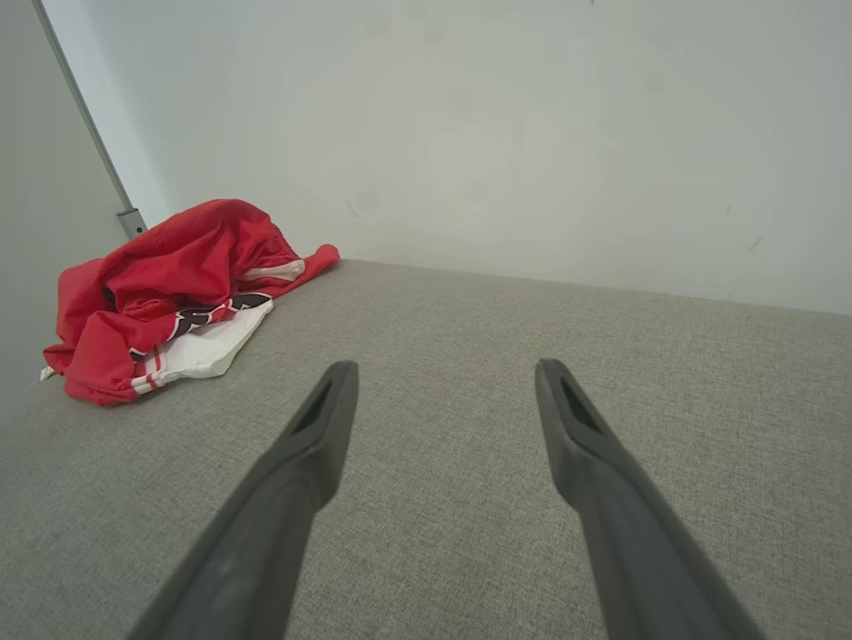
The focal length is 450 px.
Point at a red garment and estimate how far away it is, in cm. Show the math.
Position in the image: (193, 262)
Endpoints: (52, 367), (270, 219)
Span in pixels = sqrt((270 - 52)^2 + (367 - 219)^2) = 263 px
Physical span: about 23.5 cm
Distance from the camera = focal length * physical span / span in pixels = 450 * 23.5 / 263 = 40.2 cm
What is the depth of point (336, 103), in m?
0.636
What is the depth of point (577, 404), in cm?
9.3
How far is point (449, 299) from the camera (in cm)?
39.6
